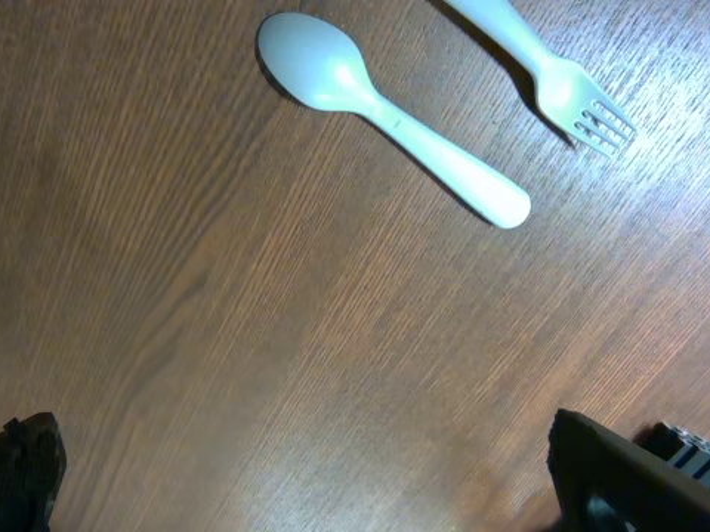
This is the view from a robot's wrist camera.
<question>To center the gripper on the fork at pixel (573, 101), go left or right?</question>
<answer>Looks like right.</answer>
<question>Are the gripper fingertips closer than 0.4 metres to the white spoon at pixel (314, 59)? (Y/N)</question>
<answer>Y</answer>
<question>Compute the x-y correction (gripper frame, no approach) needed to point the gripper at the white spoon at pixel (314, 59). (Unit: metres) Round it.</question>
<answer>Go 0.01 metres to the right and 0.07 metres up.</answer>
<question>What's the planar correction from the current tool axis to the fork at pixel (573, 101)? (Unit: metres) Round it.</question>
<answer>The alignment correction needed for the fork at pixel (573, 101) in the gripper's own frame is 0.13 metres to the right and 0.05 metres up.</answer>
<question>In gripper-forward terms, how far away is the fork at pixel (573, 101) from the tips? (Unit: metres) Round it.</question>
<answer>About 0.17 metres along the axis.</answer>
